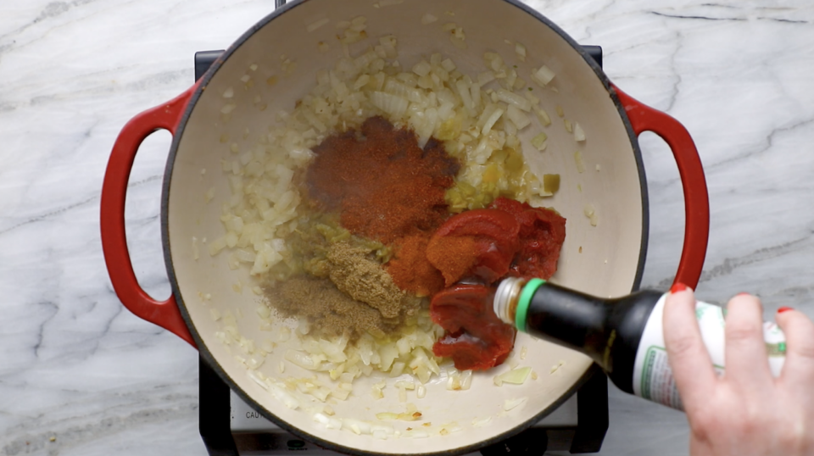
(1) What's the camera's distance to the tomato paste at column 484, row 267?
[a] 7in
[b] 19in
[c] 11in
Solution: [b] 19in
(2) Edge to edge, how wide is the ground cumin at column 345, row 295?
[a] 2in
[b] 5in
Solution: [a] 2in
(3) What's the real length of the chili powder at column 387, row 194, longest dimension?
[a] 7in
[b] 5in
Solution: [b] 5in
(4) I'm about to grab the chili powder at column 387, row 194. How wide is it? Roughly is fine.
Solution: 3in
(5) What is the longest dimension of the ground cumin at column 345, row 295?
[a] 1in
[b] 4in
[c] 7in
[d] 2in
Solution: [b] 4in
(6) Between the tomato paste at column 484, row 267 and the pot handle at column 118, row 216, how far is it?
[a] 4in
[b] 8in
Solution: [b] 8in
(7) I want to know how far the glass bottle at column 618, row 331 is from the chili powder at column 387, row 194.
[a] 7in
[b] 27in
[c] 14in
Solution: [a] 7in
